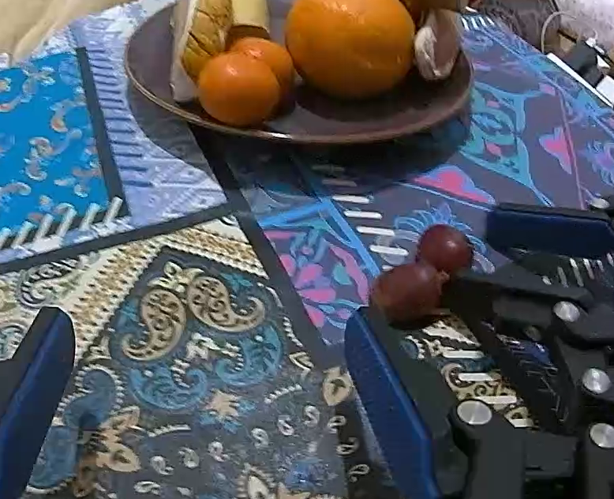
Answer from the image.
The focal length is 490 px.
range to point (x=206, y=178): 202 millimeters
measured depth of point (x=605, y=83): 611 millimeters
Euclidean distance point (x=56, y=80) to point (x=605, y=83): 728 millimeters
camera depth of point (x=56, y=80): 241 millimeters
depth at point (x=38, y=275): 161 millimeters
